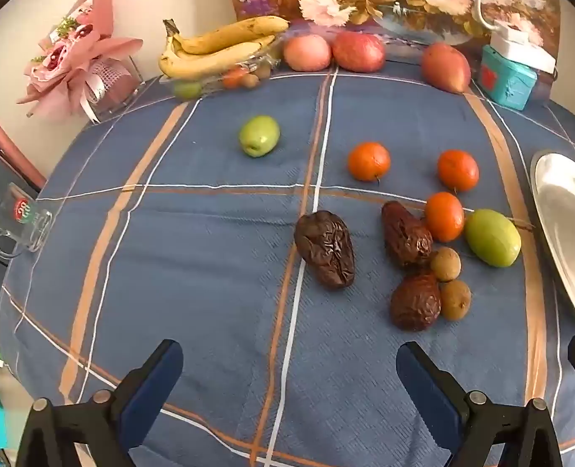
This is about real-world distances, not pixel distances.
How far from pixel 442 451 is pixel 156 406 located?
175mm

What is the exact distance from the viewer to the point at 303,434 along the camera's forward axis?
0.126 metres

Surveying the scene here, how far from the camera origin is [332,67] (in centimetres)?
33.7

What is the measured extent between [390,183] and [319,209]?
0.069 metres

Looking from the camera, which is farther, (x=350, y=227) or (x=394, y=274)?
(x=350, y=227)

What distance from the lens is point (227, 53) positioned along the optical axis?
0.296m

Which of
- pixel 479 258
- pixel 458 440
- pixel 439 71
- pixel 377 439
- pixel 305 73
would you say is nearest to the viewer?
pixel 458 440

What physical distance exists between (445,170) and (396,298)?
4.87 inches

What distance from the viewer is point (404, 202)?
20.0 cm

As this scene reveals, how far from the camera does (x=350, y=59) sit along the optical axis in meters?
0.305

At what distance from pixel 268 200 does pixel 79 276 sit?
241mm

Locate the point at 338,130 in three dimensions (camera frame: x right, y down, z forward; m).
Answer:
(0.053, -0.111, 0.256)

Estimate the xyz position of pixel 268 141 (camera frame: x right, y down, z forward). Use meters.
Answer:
(-0.018, -0.090, 0.239)

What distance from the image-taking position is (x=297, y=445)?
0.403 feet

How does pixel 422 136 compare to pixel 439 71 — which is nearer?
pixel 422 136

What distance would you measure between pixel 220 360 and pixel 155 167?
9.71 inches

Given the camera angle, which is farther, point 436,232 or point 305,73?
point 305,73

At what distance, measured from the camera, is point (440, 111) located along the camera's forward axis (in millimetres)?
250

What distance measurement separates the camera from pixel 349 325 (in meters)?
0.160

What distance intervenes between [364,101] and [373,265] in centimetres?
21.1

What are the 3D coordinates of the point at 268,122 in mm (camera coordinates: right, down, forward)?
(-19, -112, 241)

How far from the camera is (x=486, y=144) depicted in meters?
0.214

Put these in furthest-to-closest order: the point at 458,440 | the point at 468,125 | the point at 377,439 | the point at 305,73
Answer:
the point at 305,73 > the point at 468,125 > the point at 377,439 > the point at 458,440
